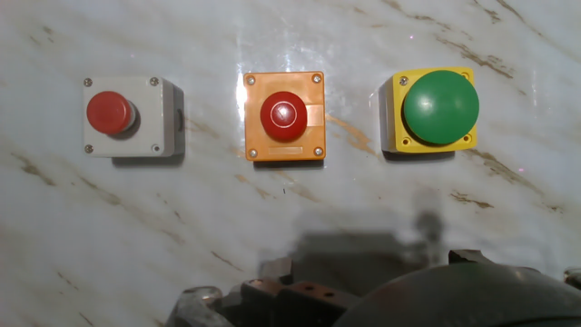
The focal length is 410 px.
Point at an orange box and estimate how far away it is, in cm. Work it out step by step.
Location: (285, 94)
Edges: (284, 73), (285, 160)
Span in pixels = √((285 - 284)² + (160 - 73)²) = 87 px
True span ≈ 7.7 cm
Distance = focal length · true span / span in pixels = 410 · 7.7 / 87 = 36.3 cm
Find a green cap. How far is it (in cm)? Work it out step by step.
Location: (440, 104)
Edges: (415, 133), (468, 81)
Span in pixels = √((468 - 415)² + (133 - 81)²) = 74 px
True span ≈ 6.0 cm
Distance = focal length · true span / span in pixels = 410 · 6.0 / 74 = 33.2 cm
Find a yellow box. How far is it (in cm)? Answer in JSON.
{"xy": [402, 142], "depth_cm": 36.4}
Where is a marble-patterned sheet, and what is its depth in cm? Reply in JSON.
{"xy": [123, 232], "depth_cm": 43.0}
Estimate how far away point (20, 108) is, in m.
0.427
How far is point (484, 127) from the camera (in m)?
0.427
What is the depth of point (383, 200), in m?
0.429
